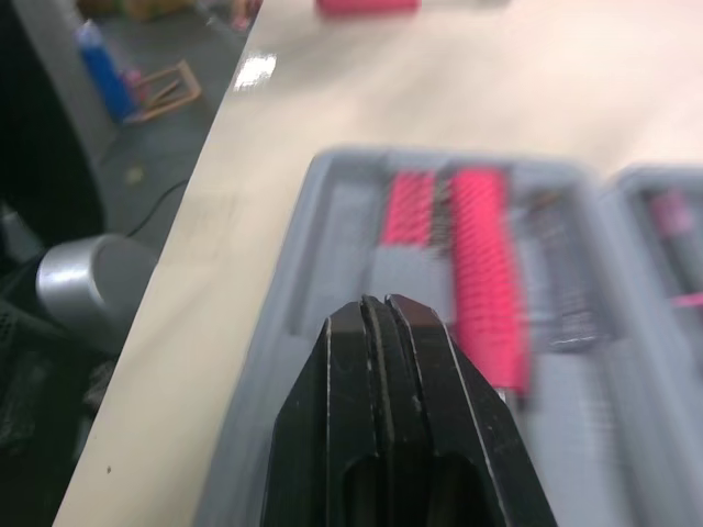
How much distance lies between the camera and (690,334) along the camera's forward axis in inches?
5.25

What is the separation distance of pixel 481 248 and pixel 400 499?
0.361 feet

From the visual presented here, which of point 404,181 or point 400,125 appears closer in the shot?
point 404,181

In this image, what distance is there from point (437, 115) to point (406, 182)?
0.088 metres

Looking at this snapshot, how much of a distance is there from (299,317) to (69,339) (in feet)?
0.767

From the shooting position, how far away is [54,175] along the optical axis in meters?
0.799

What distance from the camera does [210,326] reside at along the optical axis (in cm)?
15.6

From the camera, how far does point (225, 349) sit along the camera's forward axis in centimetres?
15.0

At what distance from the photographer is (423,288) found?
146 millimetres

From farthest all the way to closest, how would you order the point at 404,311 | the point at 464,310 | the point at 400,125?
the point at 400,125 → the point at 464,310 → the point at 404,311

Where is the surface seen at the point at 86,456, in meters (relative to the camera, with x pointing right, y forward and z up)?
(-0.077, 0.127, -0.056)

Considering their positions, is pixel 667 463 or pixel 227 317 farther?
pixel 227 317

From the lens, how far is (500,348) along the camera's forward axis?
0.127m

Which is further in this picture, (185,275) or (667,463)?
(185,275)

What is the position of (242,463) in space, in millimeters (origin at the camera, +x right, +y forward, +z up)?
(-28, 113, -52)

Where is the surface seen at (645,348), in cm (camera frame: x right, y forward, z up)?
(8.9, 12.8, -2.4)

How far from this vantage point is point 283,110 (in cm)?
25.7

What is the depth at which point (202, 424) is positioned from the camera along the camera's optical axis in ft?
0.434

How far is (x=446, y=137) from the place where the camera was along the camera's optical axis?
0.765 ft

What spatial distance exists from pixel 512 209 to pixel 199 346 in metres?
0.135

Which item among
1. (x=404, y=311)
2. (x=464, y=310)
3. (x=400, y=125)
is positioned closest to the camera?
(x=404, y=311)

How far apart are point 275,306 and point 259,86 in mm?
189

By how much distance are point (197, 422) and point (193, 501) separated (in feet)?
0.074
